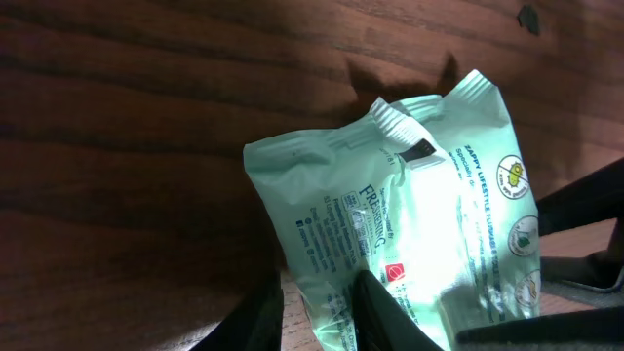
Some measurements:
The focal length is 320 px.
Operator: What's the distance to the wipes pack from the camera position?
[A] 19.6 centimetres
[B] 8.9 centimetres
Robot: B
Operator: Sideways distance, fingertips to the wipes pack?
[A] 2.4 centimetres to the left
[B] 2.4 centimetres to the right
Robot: B
